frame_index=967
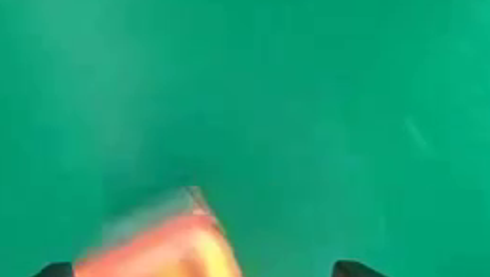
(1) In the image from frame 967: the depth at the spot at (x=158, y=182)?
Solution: 0.269 m.
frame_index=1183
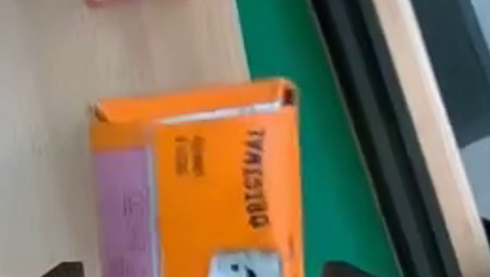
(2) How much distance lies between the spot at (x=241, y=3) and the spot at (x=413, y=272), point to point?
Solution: 0.143 m.
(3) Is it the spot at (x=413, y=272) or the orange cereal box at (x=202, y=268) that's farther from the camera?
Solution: The spot at (x=413, y=272).
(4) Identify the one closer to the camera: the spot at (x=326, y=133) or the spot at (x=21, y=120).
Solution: The spot at (x=21, y=120).
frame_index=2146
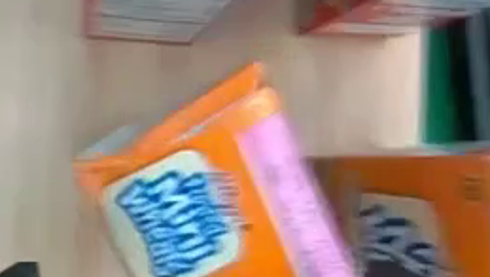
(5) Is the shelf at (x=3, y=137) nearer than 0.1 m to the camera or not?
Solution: No.
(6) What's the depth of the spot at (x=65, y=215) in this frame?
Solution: 0.224 m.
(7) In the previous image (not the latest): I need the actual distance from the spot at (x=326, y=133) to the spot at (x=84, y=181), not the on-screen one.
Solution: 0.113 m.
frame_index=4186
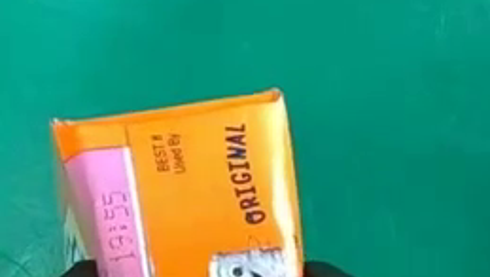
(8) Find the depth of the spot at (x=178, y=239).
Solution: 0.098 m.
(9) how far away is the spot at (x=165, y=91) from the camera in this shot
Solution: 0.239 m.
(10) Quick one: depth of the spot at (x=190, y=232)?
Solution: 0.099 m.
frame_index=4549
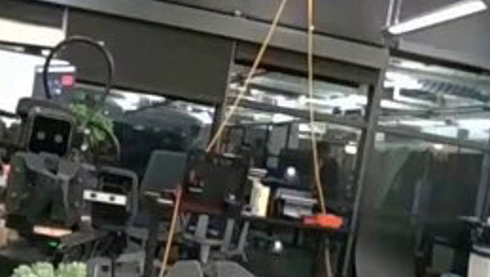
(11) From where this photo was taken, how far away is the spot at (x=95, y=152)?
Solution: 0.657 m.
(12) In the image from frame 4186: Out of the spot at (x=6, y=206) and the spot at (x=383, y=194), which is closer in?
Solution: The spot at (x=6, y=206).
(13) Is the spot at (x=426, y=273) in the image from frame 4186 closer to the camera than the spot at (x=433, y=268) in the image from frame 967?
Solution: Yes.
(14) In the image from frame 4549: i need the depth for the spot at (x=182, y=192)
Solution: 4.272 m.
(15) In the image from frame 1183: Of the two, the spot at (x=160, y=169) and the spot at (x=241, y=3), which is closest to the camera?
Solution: The spot at (x=160, y=169).
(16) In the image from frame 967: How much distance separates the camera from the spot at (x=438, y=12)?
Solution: 0.282 m.
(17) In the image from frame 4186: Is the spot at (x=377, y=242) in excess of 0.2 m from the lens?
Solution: Yes.
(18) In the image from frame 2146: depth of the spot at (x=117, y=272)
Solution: 0.228 m.
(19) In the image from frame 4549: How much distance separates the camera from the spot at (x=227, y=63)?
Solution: 4.770 m.
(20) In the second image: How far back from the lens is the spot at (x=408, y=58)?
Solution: 0.284 m.
